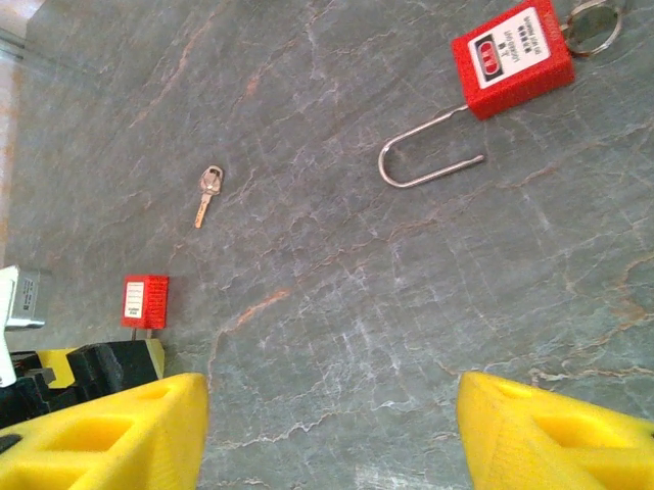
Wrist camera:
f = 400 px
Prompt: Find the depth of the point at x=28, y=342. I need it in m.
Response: 0.513 m

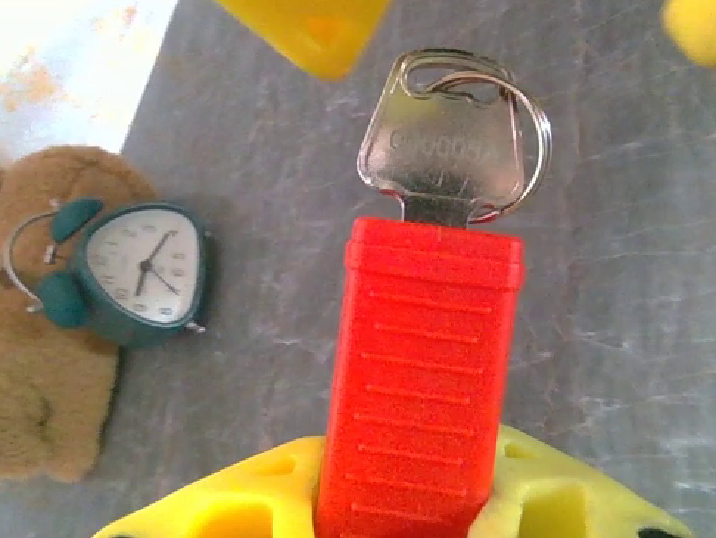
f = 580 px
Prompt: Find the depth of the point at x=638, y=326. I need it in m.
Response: 0.202 m

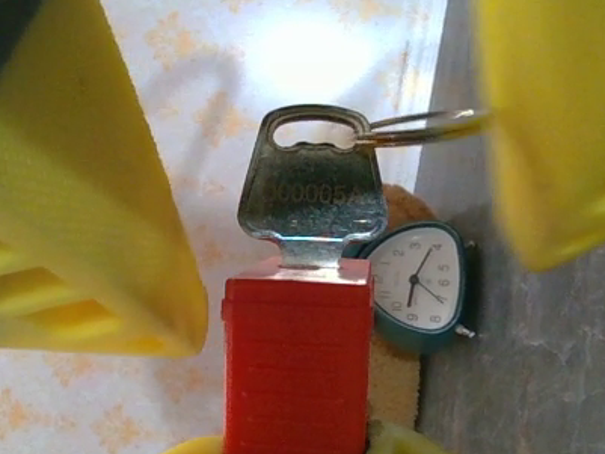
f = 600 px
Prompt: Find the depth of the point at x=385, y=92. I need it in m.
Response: 0.644 m

